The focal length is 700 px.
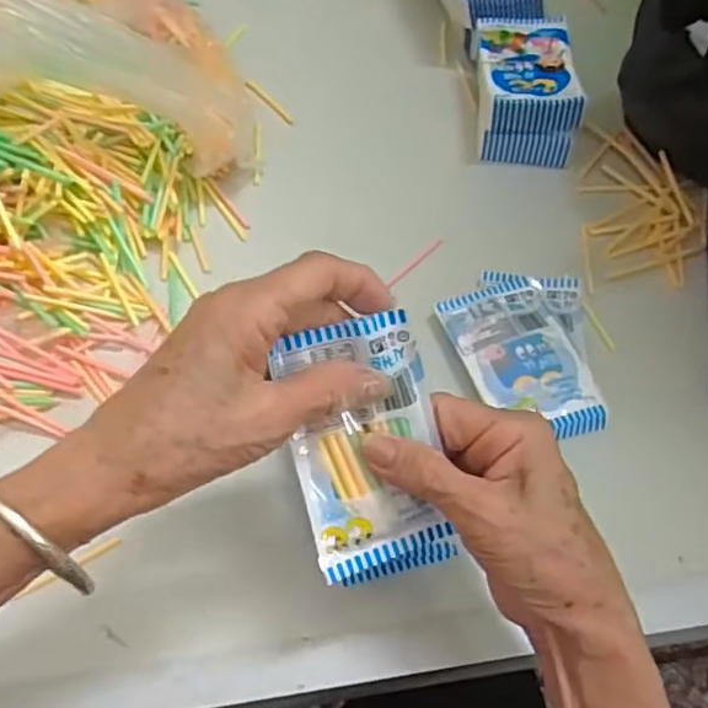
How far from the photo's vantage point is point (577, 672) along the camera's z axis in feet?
0.910

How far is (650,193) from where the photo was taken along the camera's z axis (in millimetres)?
512

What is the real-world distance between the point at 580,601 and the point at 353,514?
0.315 ft

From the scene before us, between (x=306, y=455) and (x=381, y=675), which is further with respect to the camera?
(x=381, y=675)

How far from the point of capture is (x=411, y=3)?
65.3cm

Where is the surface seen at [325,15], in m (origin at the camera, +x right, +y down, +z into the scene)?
(-0.027, -0.312, 0.648)

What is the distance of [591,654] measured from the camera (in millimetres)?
269

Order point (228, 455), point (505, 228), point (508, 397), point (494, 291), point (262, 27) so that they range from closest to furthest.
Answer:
point (228, 455), point (508, 397), point (494, 291), point (505, 228), point (262, 27)

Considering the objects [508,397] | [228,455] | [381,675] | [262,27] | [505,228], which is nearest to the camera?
[228,455]

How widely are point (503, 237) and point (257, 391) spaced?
0.986 feet

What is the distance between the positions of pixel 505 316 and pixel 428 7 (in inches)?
14.04

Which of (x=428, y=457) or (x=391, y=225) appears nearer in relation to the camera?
(x=428, y=457)

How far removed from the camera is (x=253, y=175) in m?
0.524

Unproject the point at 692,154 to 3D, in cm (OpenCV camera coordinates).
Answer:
(23.6, -13.9, 49.2)

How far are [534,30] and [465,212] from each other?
168 mm

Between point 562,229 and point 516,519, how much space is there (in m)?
0.293

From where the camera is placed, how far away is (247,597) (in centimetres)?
36.4

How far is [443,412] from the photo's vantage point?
30.0 cm

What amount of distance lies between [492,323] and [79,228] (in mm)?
279

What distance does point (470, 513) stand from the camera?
0.272m

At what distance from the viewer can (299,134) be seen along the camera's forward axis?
0.554 meters

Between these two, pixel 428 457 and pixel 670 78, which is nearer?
pixel 428 457

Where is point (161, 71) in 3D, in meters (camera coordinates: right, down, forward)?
(-0.125, -0.183, 0.455)
